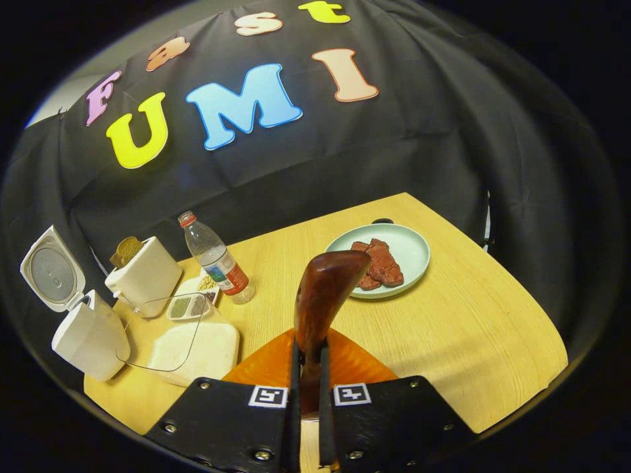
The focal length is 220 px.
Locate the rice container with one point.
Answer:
[194,348]

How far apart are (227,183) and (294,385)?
2.296 feet

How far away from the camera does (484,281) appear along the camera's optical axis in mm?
235

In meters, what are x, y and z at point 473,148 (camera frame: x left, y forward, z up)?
(-0.529, 0.493, 0.332)

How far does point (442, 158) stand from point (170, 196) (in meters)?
0.995

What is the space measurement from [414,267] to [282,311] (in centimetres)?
23.1

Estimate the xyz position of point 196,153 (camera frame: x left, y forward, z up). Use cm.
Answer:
(39.9, 58.5, 32.3)

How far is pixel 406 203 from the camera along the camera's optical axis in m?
0.524

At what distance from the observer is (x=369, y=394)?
58mm

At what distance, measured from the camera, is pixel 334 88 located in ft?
1.657

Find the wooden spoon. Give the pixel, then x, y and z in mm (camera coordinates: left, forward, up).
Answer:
(323,292), at (-3, 85, -26)

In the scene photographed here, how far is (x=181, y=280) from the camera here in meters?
0.540

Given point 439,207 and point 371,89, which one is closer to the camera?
point 371,89

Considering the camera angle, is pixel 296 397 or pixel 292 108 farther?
pixel 292 108

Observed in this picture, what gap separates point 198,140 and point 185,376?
73.8cm

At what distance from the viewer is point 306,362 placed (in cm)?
10.3

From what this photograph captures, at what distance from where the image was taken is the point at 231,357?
248 millimetres

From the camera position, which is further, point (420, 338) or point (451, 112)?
point (451, 112)

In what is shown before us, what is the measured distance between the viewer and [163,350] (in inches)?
10.70
